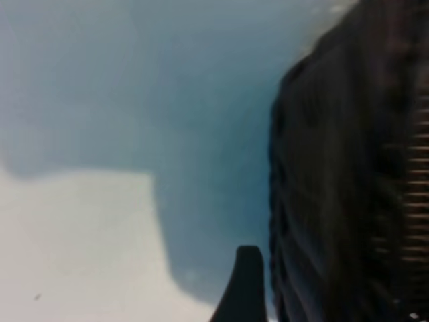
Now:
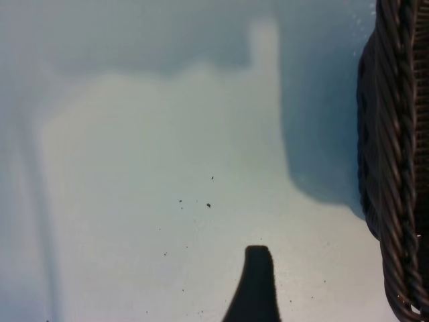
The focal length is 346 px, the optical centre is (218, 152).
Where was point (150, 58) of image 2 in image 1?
out of view
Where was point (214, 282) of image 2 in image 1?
out of view
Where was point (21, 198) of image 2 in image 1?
out of view
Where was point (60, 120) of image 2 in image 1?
out of view
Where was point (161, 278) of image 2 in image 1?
out of view
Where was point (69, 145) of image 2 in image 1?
out of view
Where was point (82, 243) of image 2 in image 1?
out of view
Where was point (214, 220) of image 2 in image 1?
out of view
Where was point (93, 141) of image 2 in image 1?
out of view
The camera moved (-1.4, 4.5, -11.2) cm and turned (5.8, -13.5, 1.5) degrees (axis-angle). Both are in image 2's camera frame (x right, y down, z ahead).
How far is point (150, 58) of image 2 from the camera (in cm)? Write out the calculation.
In image 1: out of view, so can't triangulate
Depth by eye ≈ 23.3 cm
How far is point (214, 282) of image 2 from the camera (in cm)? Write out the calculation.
In image 1: out of view, so can't triangulate
Depth by eye ≈ 25.3 cm
